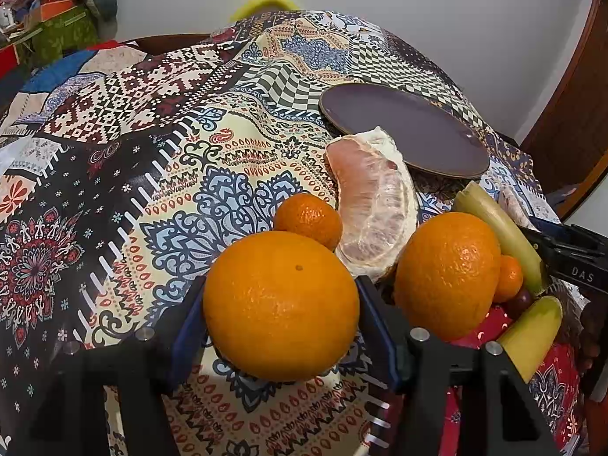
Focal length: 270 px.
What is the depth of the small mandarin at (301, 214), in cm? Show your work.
Real size ≈ 3.4 cm
Edges: (279, 206), (342, 230)
Apparent size = √((342 - 279)² + (230 - 206)²) = 67 px
Depth = focal length × real size / apparent size = 270 × 3.4 / 67 = 13.7 cm
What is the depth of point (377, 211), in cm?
15.3
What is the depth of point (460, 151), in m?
0.245
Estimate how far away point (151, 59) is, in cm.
24.9
